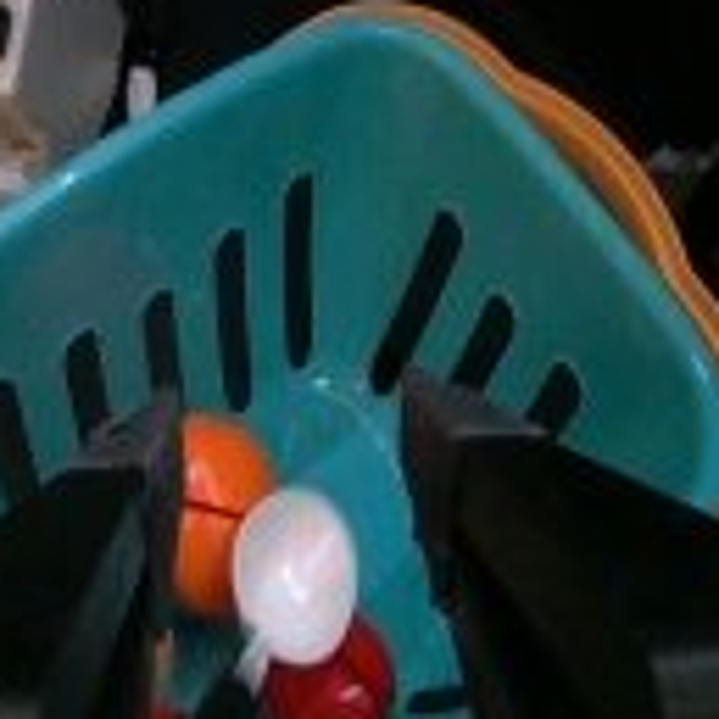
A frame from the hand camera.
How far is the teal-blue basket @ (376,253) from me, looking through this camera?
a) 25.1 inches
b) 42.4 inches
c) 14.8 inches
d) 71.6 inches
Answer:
c
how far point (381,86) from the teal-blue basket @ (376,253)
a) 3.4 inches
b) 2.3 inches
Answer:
b
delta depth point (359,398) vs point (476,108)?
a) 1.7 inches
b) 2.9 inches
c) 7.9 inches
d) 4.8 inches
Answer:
b
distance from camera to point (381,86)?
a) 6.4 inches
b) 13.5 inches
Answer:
b
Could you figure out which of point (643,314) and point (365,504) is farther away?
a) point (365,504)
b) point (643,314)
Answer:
a
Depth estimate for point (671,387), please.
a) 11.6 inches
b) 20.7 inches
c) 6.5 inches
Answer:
a
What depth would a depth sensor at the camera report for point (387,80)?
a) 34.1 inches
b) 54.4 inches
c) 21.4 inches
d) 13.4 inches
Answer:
d
